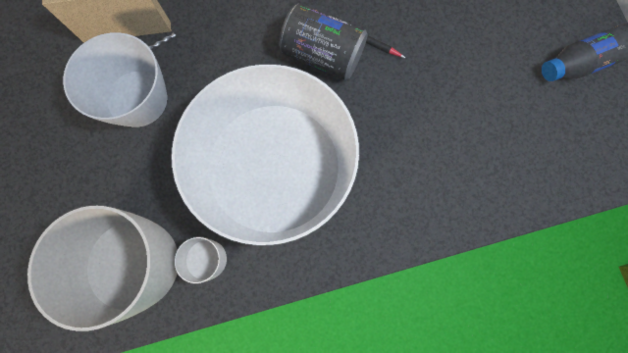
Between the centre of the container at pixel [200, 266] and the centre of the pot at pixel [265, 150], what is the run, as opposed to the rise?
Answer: 15.8 centimetres
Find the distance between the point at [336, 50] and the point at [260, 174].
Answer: 20.1 centimetres
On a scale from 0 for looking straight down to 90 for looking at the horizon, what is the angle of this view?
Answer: 12 degrees
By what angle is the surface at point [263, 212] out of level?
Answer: 0 degrees
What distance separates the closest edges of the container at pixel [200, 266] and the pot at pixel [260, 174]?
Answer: 2.2 centimetres
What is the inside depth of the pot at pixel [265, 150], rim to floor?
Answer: 8.8 centimetres
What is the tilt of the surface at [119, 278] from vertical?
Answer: 90 degrees
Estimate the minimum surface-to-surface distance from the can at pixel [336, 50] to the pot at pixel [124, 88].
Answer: 16.8 centimetres
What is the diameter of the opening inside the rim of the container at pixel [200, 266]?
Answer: 5.5 centimetres
